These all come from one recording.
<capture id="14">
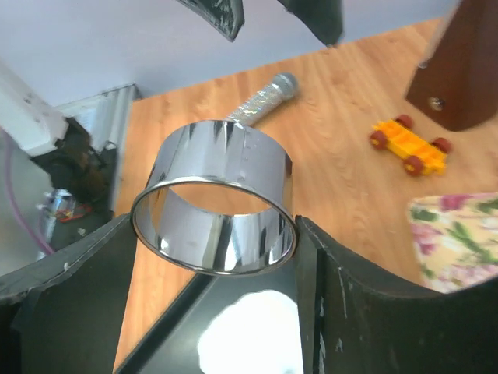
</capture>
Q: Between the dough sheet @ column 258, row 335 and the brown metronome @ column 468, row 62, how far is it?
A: Just about 16.8 inches.
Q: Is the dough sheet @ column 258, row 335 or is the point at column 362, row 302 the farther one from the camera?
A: the dough sheet @ column 258, row 335
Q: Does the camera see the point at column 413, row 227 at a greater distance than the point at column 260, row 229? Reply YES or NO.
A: YES.
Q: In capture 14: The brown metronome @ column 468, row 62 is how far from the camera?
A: Estimated at 17.3 inches.
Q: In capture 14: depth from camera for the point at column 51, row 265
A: Approximately 3.3 inches.
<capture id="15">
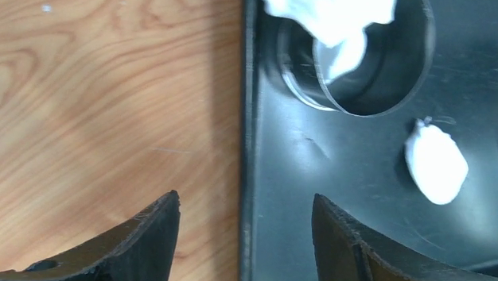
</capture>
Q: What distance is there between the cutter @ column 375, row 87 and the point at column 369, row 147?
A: They're about 1.7 inches apart.
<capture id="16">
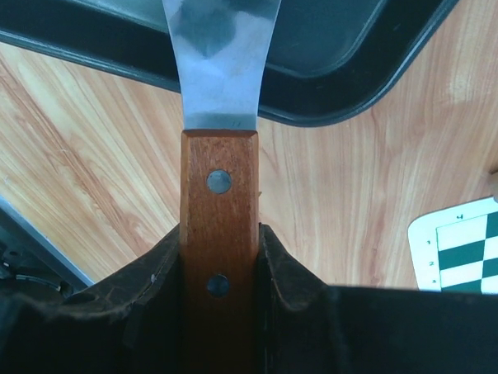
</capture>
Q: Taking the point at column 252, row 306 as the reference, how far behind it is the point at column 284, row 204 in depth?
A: The point at column 284, row 204 sits 6.3 inches further back.
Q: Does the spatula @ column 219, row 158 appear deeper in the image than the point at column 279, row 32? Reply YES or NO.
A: NO.
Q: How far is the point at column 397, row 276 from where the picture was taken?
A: Estimated at 13.6 inches.
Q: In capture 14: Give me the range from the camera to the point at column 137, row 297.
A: It's roughly 17.9 inches from the lens.
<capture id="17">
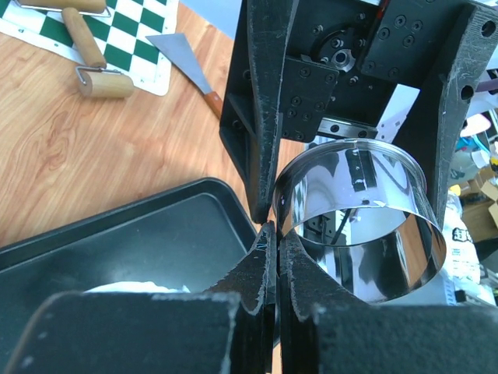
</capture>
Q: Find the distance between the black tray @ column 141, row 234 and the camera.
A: The depth is 16.5 inches.
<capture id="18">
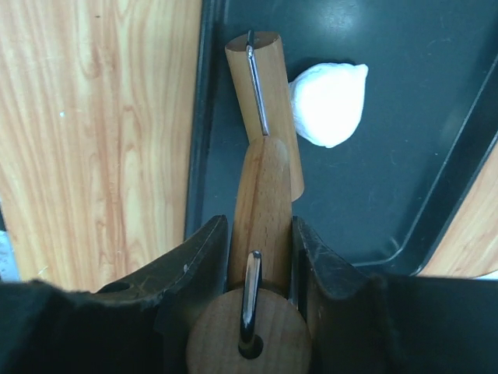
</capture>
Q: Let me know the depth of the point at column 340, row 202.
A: About 11.0 inches.
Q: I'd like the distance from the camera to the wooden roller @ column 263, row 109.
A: Somewhere near 6.5 inches.
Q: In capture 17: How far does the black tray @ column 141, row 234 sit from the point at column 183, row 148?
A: Roughly 5.8 inches in a straight line.
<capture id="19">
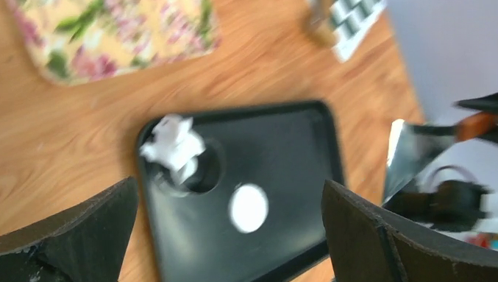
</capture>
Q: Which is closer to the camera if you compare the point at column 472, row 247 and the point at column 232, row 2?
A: The closer one is the point at column 472, row 247.
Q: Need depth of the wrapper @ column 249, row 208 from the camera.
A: Looks like 16.7 inches.
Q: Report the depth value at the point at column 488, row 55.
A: That's 27.7 inches.
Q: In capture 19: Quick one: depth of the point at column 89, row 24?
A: Maybe 12.3 inches.
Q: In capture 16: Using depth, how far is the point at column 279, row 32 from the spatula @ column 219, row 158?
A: Approximately 3.9 inches.
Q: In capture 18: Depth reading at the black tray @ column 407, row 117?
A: Its depth is about 9.9 inches.
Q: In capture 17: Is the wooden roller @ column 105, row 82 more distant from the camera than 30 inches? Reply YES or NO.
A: NO.
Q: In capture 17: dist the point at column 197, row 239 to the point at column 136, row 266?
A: About 3.4 inches.
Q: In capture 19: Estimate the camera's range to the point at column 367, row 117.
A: The camera is 25.2 inches from the point at column 367, row 117.
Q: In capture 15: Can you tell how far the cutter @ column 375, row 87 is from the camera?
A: 7.8 inches, roughly.
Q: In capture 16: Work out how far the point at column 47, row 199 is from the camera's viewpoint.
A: Close to 9.4 inches.
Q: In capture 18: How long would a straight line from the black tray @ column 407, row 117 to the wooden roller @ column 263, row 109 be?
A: That's roughly 5.7 inches.
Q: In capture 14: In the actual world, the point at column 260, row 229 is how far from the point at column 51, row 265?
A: My estimate is 3.9 inches.
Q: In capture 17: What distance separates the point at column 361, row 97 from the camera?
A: It's roughly 8.2 inches from the lens.
